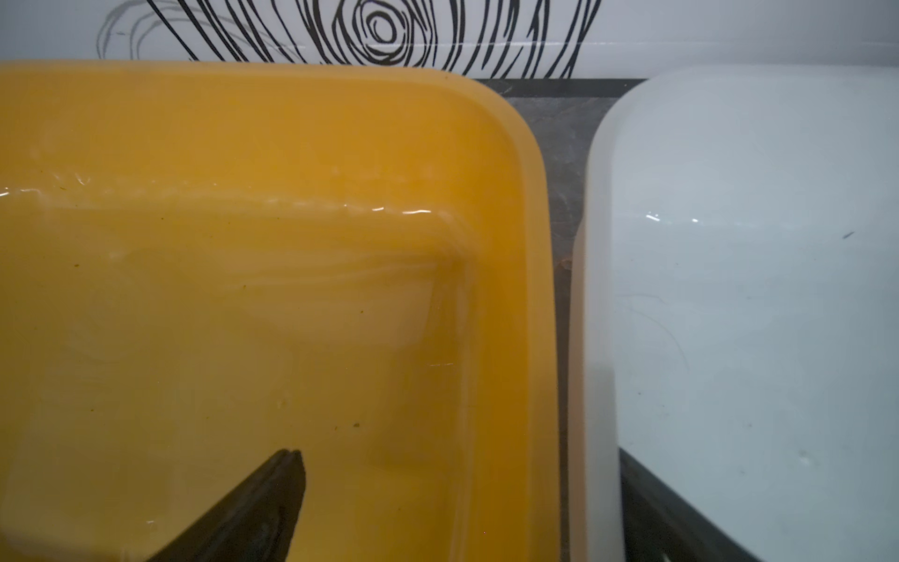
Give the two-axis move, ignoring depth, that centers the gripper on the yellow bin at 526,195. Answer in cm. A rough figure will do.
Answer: Roughly 3 cm to the right and 7 cm up.
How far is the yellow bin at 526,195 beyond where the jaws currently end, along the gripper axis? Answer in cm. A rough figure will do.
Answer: 4 cm.
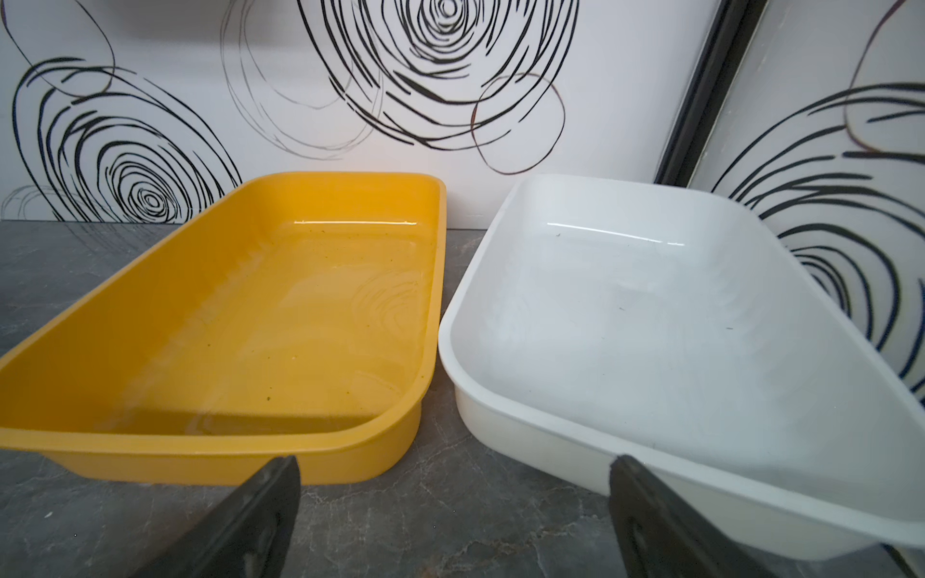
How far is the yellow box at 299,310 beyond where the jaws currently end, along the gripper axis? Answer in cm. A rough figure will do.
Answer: 21 cm.
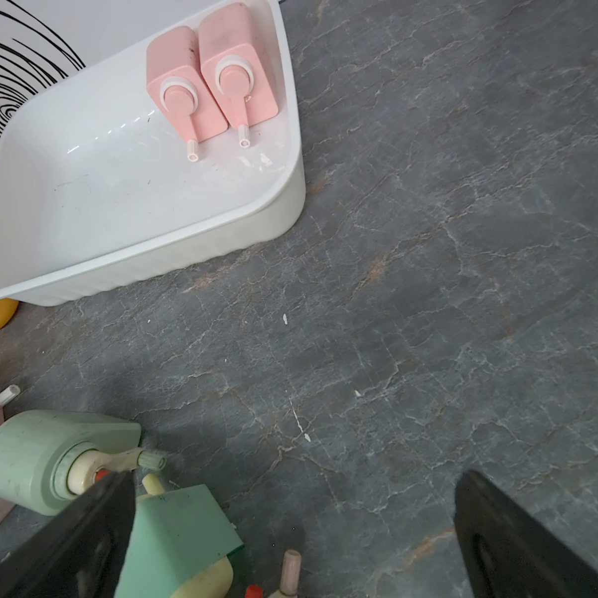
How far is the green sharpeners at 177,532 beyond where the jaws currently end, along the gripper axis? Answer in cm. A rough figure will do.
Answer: 5 cm.
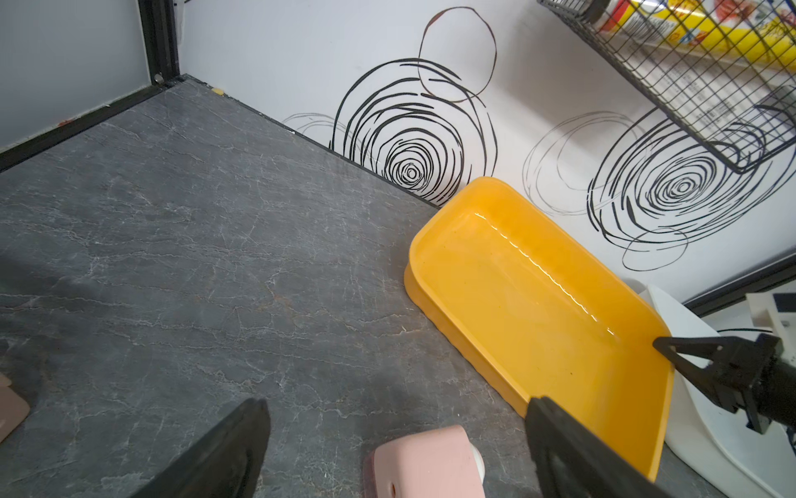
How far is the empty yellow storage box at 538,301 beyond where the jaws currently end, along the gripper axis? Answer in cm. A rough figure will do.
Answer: 30 cm.
